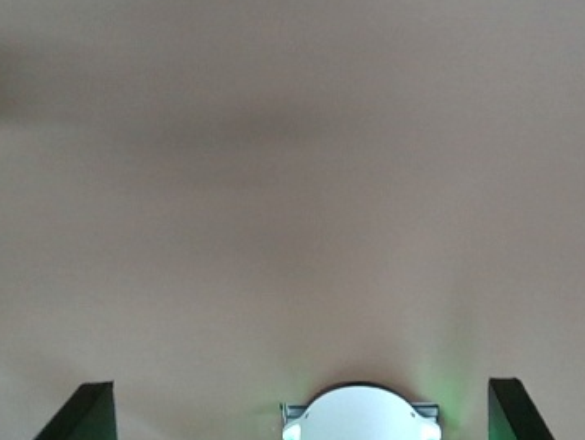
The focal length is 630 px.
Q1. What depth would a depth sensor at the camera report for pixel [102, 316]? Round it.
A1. I'd say 76 centimetres.

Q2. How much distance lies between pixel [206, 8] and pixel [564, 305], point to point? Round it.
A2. approx 48 centimetres

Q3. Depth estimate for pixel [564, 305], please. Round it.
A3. It's 68 centimetres away.

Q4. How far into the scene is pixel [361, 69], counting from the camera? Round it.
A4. 57 centimetres.

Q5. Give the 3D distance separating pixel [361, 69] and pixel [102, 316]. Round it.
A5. My estimate is 42 centimetres.

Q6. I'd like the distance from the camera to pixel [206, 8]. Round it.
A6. 56 centimetres or so.

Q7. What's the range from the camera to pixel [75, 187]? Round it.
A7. Maybe 67 centimetres.

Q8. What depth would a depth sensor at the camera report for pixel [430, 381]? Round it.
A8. I'd say 75 centimetres.

